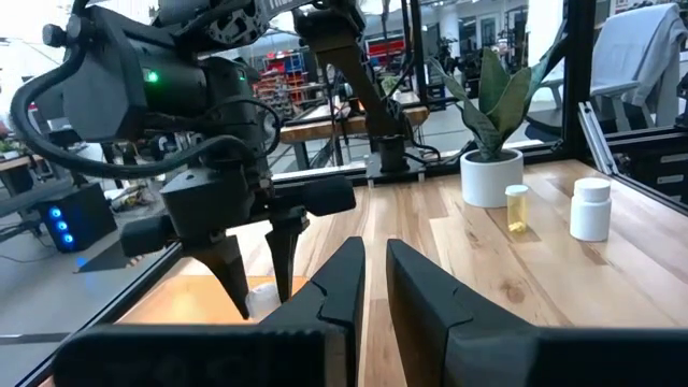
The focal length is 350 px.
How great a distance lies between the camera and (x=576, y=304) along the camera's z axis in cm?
33.7

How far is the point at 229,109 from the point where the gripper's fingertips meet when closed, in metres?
0.20

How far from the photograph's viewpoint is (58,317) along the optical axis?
218.9 centimetres

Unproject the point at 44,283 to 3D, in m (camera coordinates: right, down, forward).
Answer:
(-2.389, 0.686, 2.723)

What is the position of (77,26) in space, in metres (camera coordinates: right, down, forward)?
(-0.149, -0.095, 0.191)

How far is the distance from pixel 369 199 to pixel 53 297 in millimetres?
2870

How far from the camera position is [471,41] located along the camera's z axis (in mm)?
3790

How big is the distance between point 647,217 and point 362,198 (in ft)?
1.50

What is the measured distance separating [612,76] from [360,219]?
67.55 inches

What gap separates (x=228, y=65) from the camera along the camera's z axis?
27.0 centimetres

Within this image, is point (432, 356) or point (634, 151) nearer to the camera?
point (432, 356)

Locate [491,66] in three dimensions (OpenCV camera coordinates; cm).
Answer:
(20.6, -18.5, 49.0)

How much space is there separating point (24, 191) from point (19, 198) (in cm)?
16.0

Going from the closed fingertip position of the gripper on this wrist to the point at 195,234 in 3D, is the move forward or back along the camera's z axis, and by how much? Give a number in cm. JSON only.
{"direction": "forward", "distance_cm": 14.2}

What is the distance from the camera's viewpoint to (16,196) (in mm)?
3225

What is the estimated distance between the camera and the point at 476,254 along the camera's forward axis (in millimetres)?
453

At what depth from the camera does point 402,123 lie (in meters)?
0.72

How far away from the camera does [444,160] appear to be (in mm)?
777

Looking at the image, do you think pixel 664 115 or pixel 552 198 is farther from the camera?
pixel 664 115

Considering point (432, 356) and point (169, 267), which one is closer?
point (432, 356)

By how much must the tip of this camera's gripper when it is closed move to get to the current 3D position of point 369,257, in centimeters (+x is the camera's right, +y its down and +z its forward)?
(2.2, 6.8, 39.0)

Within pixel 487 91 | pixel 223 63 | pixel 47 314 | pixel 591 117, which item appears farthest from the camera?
pixel 47 314

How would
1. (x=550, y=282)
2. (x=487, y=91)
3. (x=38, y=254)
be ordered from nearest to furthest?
(x=550, y=282)
(x=487, y=91)
(x=38, y=254)

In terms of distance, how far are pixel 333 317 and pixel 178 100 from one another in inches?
8.68

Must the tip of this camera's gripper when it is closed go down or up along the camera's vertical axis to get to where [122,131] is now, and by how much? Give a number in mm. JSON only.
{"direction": "up", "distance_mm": 57}

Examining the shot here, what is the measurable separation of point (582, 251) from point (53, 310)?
302.1cm

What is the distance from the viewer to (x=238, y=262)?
1.005 ft
